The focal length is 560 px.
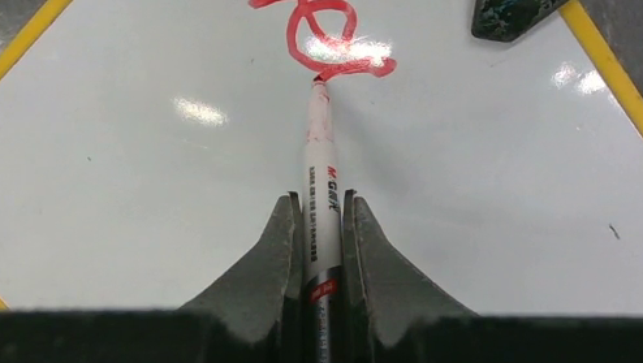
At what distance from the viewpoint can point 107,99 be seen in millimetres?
211

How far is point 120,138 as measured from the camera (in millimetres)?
215

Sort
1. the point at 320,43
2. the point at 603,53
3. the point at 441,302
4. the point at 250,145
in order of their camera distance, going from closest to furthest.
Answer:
the point at 441,302 < the point at 603,53 < the point at 320,43 < the point at 250,145

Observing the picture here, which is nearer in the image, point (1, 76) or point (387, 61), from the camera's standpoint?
point (387, 61)

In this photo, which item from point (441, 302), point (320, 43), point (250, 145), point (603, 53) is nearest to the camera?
point (441, 302)

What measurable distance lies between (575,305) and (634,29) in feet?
0.998

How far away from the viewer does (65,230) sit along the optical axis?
24.1 cm

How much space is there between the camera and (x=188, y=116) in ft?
0.667

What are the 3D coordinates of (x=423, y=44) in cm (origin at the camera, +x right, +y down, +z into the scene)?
(3.1, -4.2, 17.1)

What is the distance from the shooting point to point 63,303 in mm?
259

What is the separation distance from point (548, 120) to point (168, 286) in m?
0.162

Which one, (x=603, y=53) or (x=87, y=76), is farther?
(x=87, y=76)

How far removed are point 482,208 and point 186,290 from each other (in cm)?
12.5

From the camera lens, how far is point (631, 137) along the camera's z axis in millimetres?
165

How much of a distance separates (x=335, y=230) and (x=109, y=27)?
0.132m

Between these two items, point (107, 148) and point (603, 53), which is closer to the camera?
point (603, 53)

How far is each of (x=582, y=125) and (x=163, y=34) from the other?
14.1 cm

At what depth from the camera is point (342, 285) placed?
0.299ft

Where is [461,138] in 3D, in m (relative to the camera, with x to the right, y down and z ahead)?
(0.045, -0.014, 0.179)

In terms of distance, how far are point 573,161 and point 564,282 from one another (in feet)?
0.143

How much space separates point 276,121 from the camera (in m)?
0.195

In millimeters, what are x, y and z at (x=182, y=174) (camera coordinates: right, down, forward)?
(-52, -3, 214)

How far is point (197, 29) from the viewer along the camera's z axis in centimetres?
18.9
